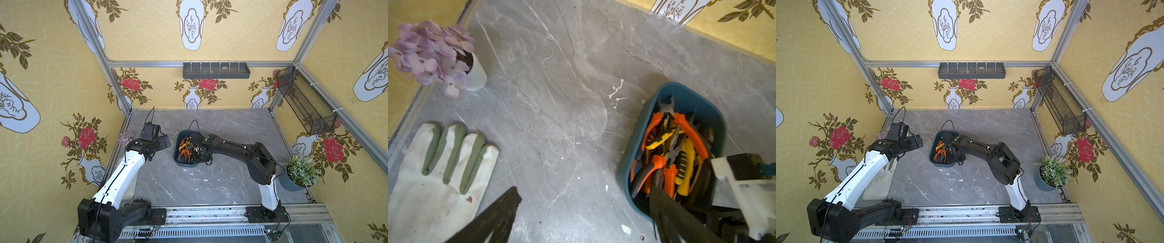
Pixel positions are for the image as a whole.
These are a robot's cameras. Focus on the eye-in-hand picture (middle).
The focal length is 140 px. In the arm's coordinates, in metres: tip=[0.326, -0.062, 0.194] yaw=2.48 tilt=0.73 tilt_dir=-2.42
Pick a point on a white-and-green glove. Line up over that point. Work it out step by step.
White-and-green glove: at (430, 178)
Spot straight below the gripper: (568, 168)
Gap right in the image ~ -0.231 m
Gap up in the image ~ -0.010 m
Image right, in the arm's axes = (cos(yaw), sin(yaw)) = (cos(2.48), sin(2.48)) = (-0.789, 0.614)
Image up, in the arm's axes = (-sin(yaw), cos(yaw)) = (-0.614, -0.789)
Move = gap right * image right + gap up * image up = -0.231 * (-0.789, 0.614) + (-0.010) * (-0.614, -0.789) = (0.188, -0.134) m
New position = tip + move = (0.326, -0.062) + (0.188, -0.134) = (0.514, -0.196) m
Length of the move = sqrt(0.188**2 + (-0.134)**2) = 0.231 m
Lined up before moving (within 0.02 m)? 0.231 >= 0.02, so no
